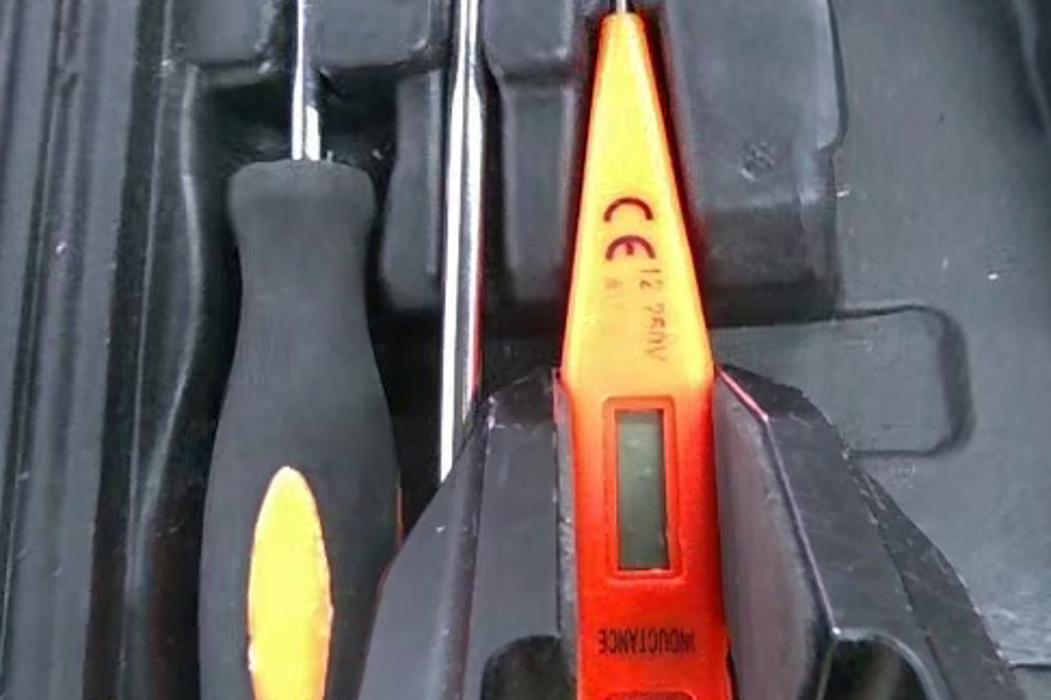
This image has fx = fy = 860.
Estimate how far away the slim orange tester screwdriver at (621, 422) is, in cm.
9.1
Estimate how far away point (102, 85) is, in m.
0.105
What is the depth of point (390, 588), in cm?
6.6
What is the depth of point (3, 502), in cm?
9.5
